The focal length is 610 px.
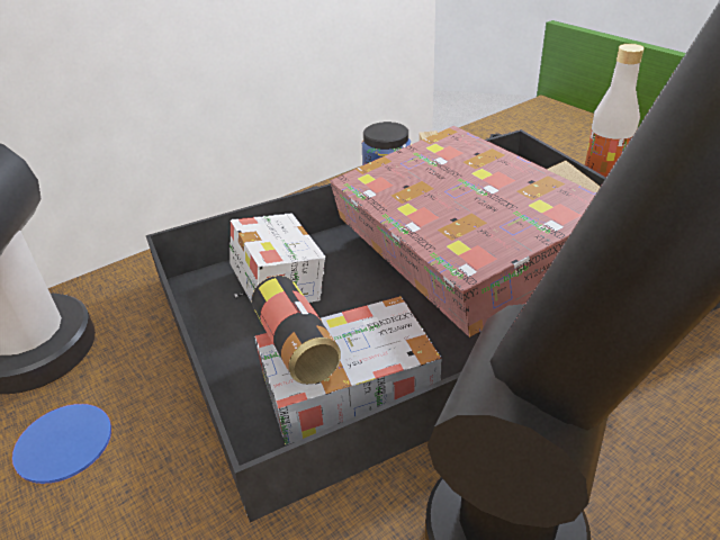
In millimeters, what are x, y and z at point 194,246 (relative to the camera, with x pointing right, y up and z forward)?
(-225, 31, 824)

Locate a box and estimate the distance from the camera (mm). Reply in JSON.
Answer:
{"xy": [361, 374], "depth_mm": 598}

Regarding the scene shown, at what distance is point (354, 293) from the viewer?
787 millimetres

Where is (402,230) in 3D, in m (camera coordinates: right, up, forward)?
(0.047, 0.044, 0.675)

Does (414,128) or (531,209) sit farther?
(414,128)

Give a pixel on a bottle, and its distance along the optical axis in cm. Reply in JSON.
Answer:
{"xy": [615, 113], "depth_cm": 83.4}

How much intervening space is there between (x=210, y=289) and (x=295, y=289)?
206 millimetres

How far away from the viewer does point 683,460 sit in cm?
57.2

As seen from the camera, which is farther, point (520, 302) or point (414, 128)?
point (414, 128)

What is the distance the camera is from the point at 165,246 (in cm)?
80.5

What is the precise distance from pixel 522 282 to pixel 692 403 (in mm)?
220

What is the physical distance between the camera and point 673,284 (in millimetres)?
272

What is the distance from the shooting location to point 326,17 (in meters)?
1.296

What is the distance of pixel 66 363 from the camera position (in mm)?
694

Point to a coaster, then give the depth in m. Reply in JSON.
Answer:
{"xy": [62, 443], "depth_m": 0.619}

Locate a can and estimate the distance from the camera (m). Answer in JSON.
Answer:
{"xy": [296, 330], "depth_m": 0.580}

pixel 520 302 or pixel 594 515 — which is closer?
pixel 594 515

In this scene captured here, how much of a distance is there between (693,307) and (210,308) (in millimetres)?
604

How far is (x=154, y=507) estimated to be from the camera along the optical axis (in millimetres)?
560

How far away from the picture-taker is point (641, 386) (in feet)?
2.115

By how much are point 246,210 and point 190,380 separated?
0.255 metres
